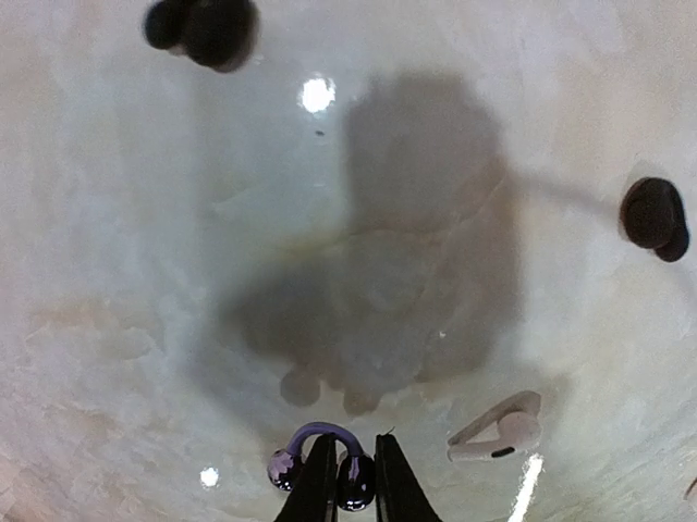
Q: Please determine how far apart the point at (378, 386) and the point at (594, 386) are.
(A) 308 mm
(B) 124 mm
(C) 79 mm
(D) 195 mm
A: (C)
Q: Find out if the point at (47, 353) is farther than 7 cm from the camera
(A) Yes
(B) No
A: (A)
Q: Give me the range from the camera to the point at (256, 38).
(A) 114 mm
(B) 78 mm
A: (B)
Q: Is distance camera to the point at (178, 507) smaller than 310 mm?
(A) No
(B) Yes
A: (B)
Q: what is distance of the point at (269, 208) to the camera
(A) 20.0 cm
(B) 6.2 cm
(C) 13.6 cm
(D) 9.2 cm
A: (D)
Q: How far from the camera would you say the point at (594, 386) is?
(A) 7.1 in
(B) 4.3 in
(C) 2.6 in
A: (B)
